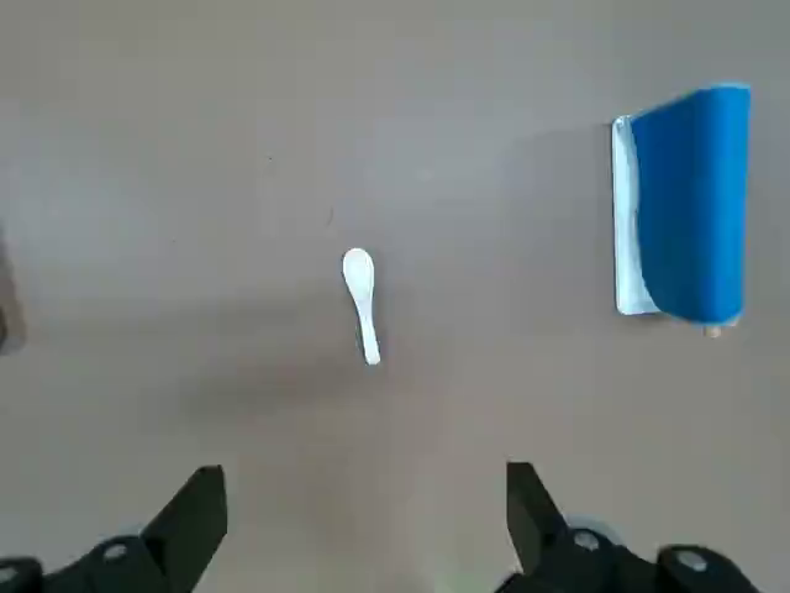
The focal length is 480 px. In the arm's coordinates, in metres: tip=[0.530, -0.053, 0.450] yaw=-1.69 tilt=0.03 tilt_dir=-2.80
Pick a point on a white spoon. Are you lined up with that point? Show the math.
White spoon: pixel (358, 264)
Spot straight below the gripper: (385, 290)
Offset right in the picture ≈ -0.031 m
Offset up in the picture ≈ 0.034 m
Picture right, in the arm's axes = (cos(yaw), sin(yaw)) = (cos(-1.69), sin(-1.69)) = (-0.119, -0.993)
Picture up, in the arm's axes = (-sin(yaw), cos(yaw)) = (0.993, -0.119)
Move = offset right · picture right + offset up · picture up = -0.031 · (-0.119, -0.993) + 0.034 · (0.993, -0.119) = (0.037, 0.027) m
Goal = tip + move = (0.530, -0.053) + (0.037, 0.027) = (0.567, -0.026) m
Length of the move = √(0.037² + 0.027²) = 0.046 m
Lined up (within 0.02 m)? 0.046 ≥ 0.02, so no
